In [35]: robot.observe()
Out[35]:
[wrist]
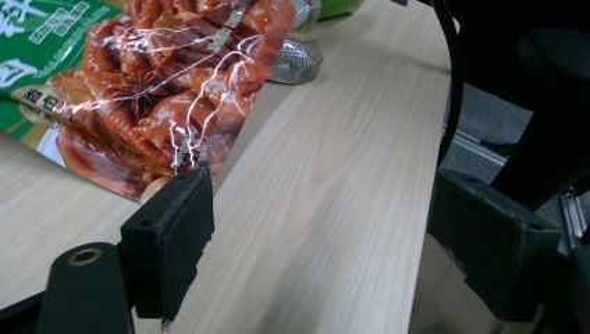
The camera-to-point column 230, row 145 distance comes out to 17 cm.
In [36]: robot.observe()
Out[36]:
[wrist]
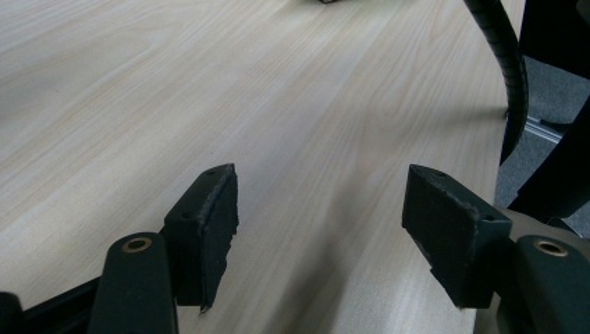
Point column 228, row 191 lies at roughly 9 cm from the camera.
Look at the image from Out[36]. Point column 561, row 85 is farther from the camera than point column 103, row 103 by 110 cm.
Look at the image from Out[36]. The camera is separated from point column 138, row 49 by 20 cm.
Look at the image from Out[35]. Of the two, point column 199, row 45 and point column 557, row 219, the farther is point column 557, row 219.
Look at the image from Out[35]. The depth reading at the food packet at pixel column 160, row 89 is 17 cm.
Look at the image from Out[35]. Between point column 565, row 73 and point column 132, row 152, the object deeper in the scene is point column 565, row 73.
